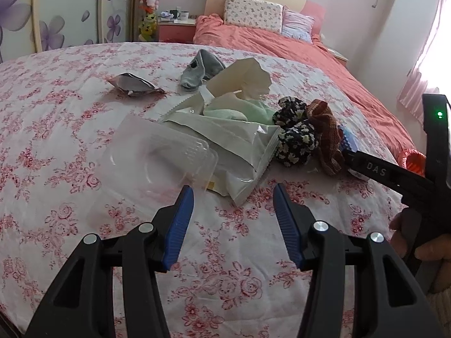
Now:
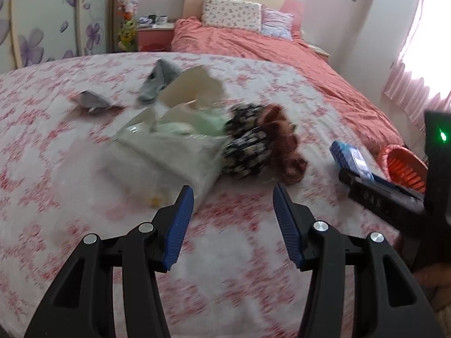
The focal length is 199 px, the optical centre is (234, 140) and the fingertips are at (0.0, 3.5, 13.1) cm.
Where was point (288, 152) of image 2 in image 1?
[335, 143]
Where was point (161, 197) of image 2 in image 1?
[217, 180]
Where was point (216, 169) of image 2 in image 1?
[268, 155]
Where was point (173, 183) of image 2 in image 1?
[231, 166]
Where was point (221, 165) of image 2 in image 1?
[273, 151]
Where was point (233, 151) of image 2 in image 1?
[290, 138]
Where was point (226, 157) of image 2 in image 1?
[282, 144]
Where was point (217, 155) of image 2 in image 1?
[269, 142]
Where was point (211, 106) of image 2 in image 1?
[257, 97]
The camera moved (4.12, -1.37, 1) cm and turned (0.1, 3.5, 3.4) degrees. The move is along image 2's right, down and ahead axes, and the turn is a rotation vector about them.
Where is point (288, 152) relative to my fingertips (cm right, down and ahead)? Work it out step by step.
In image 1: (335, 143)
Lens distortion: too large to triangulate
Depth by eye ≈ 18.7 cm
Right of the camera = (x - centre x) · depth / focal length = (288 - 234) · 18.7 / 199 = 5.1 cm
Down from the camera = (y - centre y) · depth / focal length = (152 - 140) · 18.7 / 199 = 1.1 cm
From the fingertips = (right, down, depth) - fingertips = (5.1, 1.1, 18.7) - (0.0, 3.5, 13.1) = (5.1, -2.4, 5.6) cm
Between the fingers? no
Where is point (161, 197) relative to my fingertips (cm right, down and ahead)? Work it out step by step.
In image 1: (217, 180)
Lens distortion: too large to triangulate
Depth by eye ≈ 16.3 cm
Right of the camera ≈ -6.5 cm
Down from the camera ≈ 5.0 cm
From the fingertips = (right, down, depth) - fingertips = (-6.5, 5.0, 16.3) - (0.0, 3.5, 13.1) = (-6.5, 1.5, 3.2) cm
Between the fingers? no
